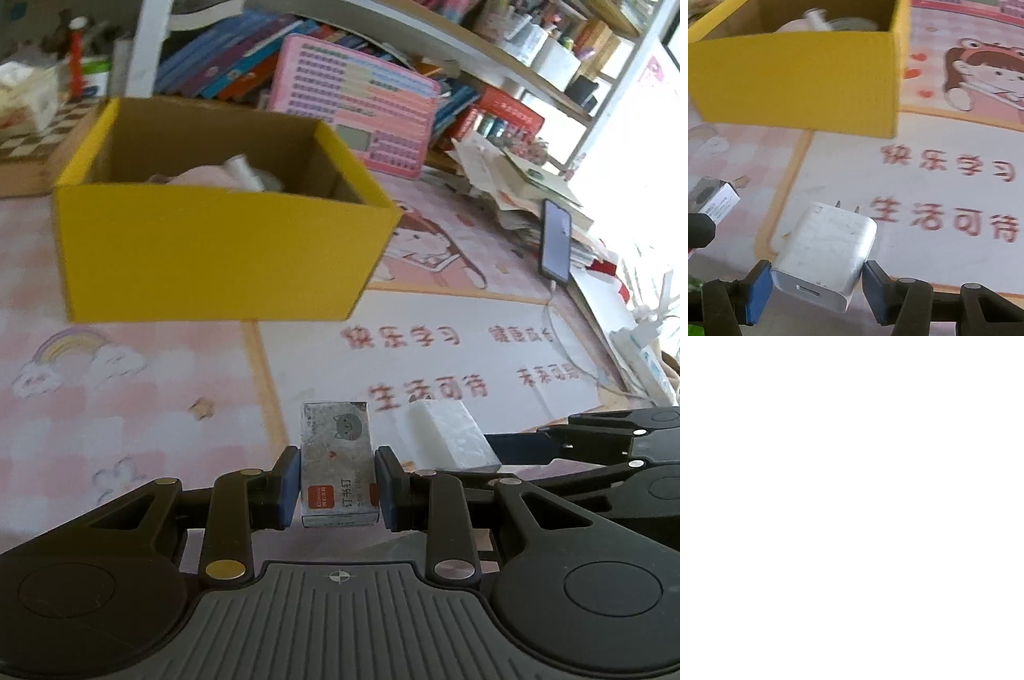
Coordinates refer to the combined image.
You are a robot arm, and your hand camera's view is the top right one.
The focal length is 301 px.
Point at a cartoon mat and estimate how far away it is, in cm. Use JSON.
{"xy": [1006, 170], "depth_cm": 25.3}
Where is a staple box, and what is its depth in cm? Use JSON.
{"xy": [715, 200], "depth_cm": 17.0}
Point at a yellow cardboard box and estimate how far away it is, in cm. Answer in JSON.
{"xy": [793, 86], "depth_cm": 27.4}
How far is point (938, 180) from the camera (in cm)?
26.0
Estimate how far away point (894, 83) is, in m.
0.24
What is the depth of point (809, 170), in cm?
29.1
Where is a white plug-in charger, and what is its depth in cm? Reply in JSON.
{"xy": [824, 250], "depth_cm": 14.1}
